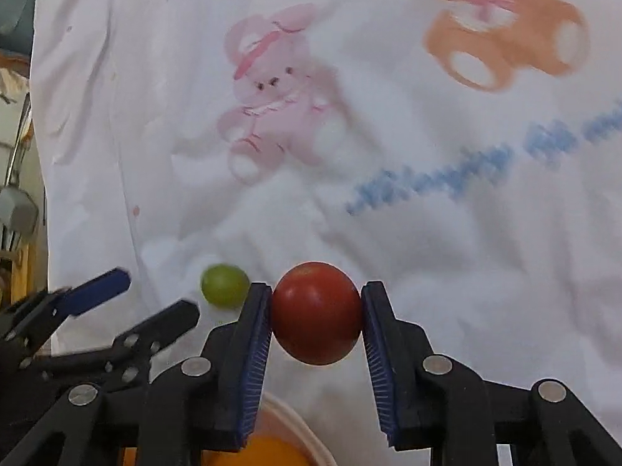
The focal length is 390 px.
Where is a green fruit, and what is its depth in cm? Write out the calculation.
Pixel: (223, 284)
Edges: (219, 307), (229, 264)
Apparent size = √((229 − 219)² + (307 − 264)²) = 44 px
Actual size ≈ 2.9 cm
Depth = focal length × actual size ÷ apparent size = 390 × 2.9 ÷ 44 = 25.7 cm
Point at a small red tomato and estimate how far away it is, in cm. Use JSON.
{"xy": [316, 315], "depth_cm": 10.9}
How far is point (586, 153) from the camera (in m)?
0.163
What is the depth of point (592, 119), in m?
0.163
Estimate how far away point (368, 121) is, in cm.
22.7
